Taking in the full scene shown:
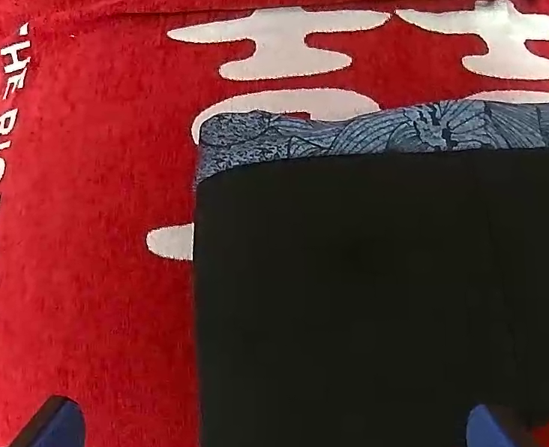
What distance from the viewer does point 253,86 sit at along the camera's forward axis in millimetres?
347

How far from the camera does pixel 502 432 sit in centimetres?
8.8

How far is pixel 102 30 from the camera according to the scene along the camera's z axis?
0.384 meters

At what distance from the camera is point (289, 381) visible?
21.9 centimetres

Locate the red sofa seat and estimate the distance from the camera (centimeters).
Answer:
[91,234], 32.2 centimeters

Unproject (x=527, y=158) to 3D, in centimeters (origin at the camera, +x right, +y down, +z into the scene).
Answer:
(14.3, -4.0, 23.7)

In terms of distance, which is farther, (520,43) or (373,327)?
(520,43)

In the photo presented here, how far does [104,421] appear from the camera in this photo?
0.933ft

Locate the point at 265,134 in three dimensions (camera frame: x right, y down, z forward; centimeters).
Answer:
(-0.5, -4.7, 24.6)

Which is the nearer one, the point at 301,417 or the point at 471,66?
the point at 301,417

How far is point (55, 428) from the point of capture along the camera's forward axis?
3.68 inches

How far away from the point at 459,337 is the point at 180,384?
0.175 metres

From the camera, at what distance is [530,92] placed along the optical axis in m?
0.331

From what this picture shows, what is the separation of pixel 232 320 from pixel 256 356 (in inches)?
0.83

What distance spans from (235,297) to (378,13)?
27.1 centimetres

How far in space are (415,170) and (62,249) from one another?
24.9 cm

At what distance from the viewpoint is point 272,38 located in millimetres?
360
